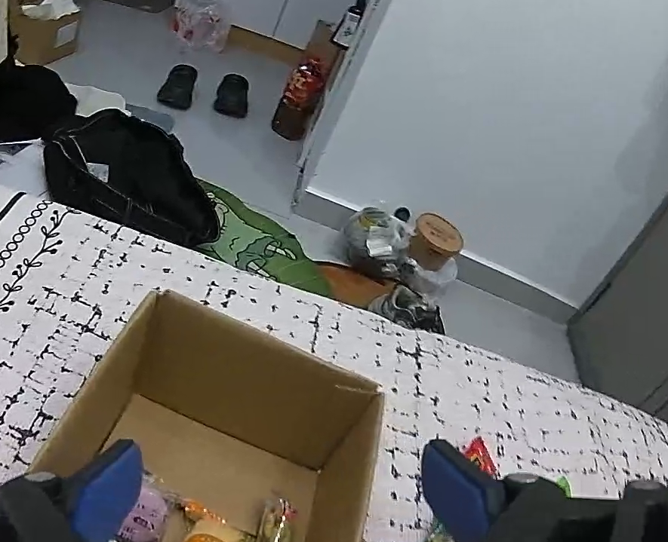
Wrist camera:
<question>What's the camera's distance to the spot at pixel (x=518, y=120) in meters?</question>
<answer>1.35</answer>
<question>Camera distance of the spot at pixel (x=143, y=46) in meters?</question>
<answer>2.06</answer>
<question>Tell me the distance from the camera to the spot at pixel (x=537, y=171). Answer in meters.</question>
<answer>1.43</answer>
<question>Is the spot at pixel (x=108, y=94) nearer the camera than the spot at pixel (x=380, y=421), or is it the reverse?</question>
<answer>spot at pixel (x=380, y=421)</answer>
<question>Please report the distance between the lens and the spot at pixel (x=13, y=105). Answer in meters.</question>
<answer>1.19</answer>
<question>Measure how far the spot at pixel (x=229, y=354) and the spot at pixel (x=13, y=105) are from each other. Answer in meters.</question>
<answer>1.21</answer>
